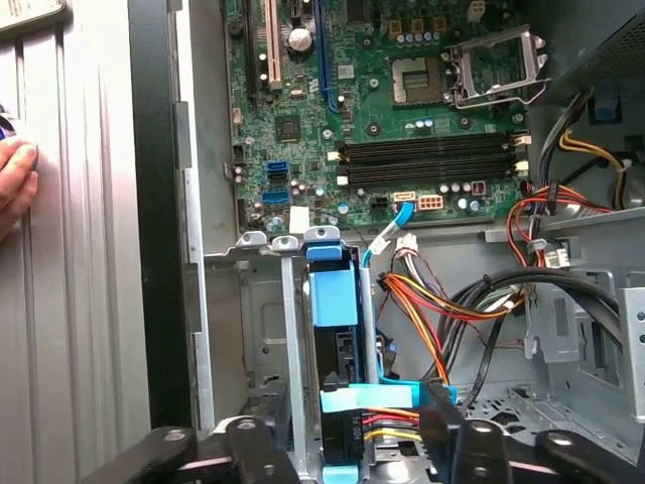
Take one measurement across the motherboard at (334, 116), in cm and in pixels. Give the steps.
Physical size: about 24.4 cm
Endpoints: (232, 116), (524, 116)
Apparent size = 524 - 232 = 292 px
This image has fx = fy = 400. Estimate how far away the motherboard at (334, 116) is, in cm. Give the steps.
Depth = focal length * physical size / apparent size = 400 * 24.4 / 292 = 33.4 cm
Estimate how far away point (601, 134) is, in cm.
33.7
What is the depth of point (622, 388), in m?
0.24
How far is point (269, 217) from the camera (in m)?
0.34
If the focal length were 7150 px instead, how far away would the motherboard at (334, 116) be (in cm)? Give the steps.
Depth = focal length * physical size / apparent size = 7150 * 24.4 / 292 = 597.5 cm
